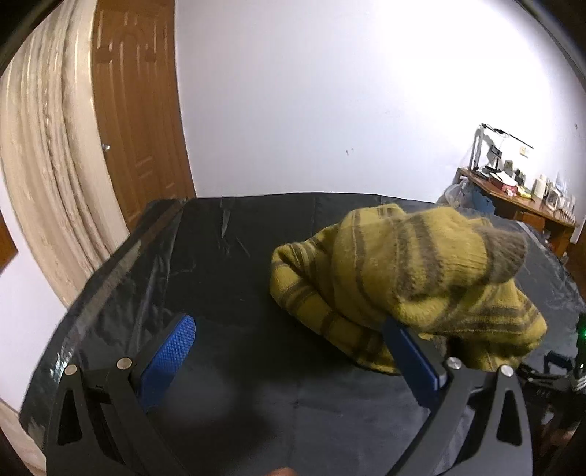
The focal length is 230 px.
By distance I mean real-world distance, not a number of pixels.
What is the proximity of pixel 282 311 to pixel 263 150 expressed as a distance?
1.666 metres

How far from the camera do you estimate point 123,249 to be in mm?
391

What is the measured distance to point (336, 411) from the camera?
0.544 ft

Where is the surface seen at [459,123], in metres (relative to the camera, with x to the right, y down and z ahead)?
(1.369, -1.009, 1.206)

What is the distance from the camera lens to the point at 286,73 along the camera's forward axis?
1.302 metres

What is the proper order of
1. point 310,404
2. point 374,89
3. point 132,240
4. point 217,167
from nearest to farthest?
point 310,404, point 132,240, point 374,89, point 217,167

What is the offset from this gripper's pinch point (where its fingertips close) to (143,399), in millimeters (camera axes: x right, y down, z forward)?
(-50, 17, -77)

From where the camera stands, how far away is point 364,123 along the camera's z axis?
4.730 ft

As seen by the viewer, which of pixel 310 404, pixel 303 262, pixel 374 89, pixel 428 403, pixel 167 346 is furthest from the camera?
pixel 374 89

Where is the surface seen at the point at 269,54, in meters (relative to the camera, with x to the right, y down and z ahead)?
(-0.137, -1.455, 1.221)

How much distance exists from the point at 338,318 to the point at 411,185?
1788 mm

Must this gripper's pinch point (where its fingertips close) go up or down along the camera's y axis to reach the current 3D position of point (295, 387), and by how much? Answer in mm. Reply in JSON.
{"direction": "down", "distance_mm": 97}

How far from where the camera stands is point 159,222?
47.0 centimetres

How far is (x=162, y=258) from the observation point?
1.171ft

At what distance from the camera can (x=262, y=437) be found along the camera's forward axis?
14.7 centimetres

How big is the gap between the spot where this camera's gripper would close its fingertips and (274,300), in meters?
0.156

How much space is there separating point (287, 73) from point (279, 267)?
1.677 metres

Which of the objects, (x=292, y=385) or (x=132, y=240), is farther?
(x=132, y=240)

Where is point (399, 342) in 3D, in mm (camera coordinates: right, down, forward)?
(51, 42, 88)

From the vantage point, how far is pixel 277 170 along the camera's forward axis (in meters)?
1.758

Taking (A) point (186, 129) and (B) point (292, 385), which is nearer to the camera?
(B) point (292, 385)

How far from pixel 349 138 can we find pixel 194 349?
171.6cm

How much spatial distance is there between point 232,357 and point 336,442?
13.7cm

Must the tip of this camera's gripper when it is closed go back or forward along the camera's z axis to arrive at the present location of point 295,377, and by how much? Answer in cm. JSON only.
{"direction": "forward", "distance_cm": 6.8}

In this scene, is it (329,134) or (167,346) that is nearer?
(167,346)

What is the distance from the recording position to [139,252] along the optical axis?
0.375 meters

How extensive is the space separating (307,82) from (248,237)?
5.050 feet
